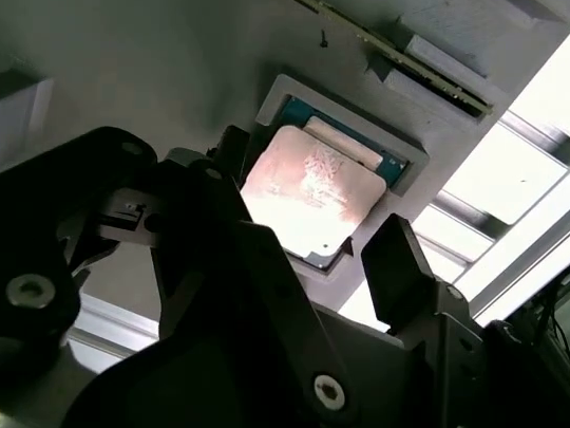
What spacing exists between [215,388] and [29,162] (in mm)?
62

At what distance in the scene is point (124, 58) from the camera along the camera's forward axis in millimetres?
138

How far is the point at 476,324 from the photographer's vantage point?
0.113m

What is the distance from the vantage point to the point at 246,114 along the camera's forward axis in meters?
0.147

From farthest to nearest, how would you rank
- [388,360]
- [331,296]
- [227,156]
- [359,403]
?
[331,296], [227,156], [388,360], [359,403]

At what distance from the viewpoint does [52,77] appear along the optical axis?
14.2 cm

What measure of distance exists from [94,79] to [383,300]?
0.402 ft

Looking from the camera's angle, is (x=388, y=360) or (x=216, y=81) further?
(x=216, y=81)

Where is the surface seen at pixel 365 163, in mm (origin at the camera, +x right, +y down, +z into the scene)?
(27, -17, 140)

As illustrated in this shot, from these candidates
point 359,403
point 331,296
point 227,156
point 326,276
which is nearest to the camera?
point 359,403

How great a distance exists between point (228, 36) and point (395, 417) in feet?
0.383

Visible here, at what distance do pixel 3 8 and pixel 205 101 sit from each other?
0.069 meters

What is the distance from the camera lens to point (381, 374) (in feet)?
0.269

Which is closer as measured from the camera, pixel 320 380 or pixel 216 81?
pixel 320 380

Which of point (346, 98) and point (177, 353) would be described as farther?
point (346, 98)

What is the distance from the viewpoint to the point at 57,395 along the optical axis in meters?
0.060

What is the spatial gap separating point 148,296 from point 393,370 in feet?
0.457

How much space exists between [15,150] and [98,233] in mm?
75

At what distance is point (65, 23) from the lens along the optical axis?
133 mm

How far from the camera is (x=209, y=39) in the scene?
0.134 meters

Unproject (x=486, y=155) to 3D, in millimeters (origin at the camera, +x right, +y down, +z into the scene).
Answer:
(76, -22, 158)

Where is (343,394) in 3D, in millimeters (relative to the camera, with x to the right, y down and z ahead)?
(9, 29, 67)

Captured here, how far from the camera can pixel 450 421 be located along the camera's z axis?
0.071 m
